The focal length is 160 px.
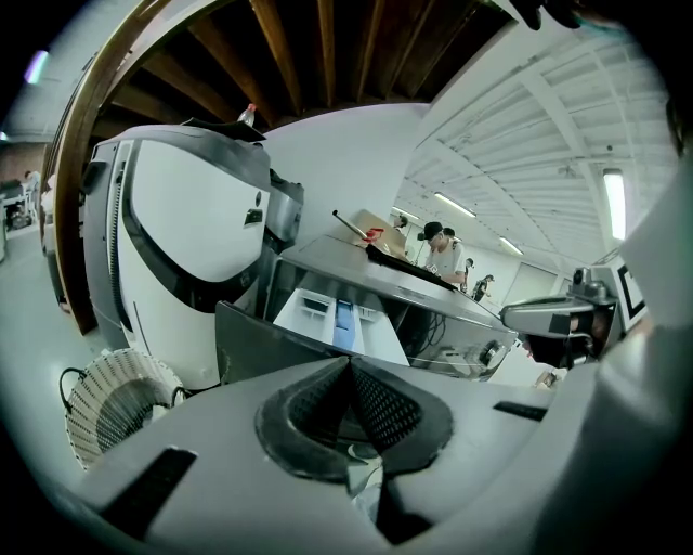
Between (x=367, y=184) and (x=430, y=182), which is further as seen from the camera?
(x=430, y=182)

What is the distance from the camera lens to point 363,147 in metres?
1.29

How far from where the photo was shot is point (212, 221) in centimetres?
32.2

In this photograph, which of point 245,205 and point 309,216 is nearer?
point 245,205

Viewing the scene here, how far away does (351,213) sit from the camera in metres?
1.53

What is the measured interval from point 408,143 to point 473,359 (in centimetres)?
185.8

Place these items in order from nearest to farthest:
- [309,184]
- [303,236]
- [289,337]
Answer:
[289,337], [309,184], [303,236]

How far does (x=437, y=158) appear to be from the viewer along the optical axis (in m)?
2.12

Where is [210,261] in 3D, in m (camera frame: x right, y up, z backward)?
(-0.353, 0.040, -0.350)

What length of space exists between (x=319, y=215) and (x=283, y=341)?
5.080ft

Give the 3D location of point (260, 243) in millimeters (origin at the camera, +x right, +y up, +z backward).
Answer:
(-377, 147, -654)

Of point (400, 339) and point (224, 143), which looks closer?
point (400, 339)

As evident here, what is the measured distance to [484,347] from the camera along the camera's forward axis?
268 mm

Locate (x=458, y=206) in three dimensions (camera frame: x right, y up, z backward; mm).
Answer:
(2545, 1618, -3150)

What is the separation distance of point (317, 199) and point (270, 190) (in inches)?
36.67

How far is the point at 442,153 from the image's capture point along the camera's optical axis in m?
1.94

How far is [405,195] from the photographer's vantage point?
4027mm

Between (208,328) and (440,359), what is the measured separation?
0.59 m

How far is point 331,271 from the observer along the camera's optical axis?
23.2 centimetres

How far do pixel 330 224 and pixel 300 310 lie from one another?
1461 millimetres

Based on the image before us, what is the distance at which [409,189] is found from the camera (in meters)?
3.54

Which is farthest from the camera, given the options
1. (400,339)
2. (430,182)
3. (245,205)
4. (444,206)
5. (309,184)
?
(444,206)

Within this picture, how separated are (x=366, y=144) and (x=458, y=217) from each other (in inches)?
157.04
